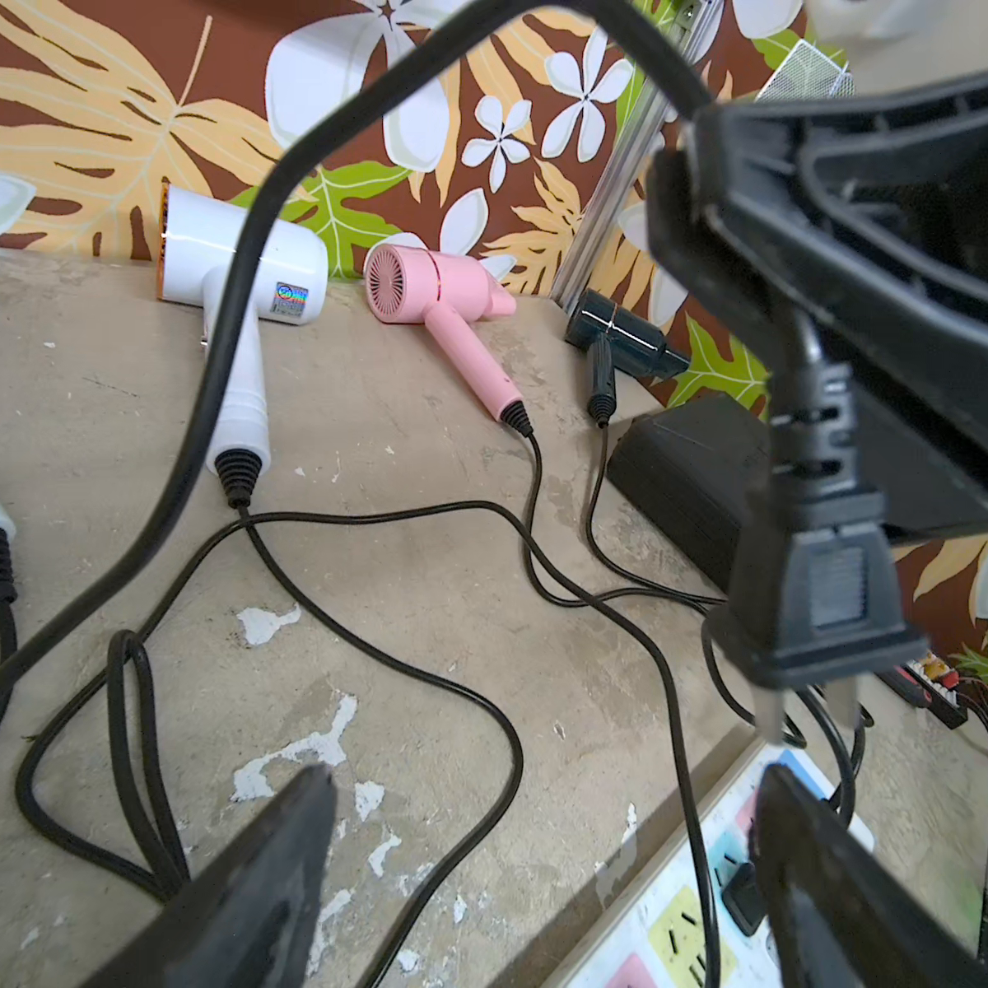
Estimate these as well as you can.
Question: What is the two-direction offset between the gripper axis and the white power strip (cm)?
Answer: right: 3.8 and down: 17.7

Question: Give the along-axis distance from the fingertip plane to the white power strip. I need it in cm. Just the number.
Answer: 6.2

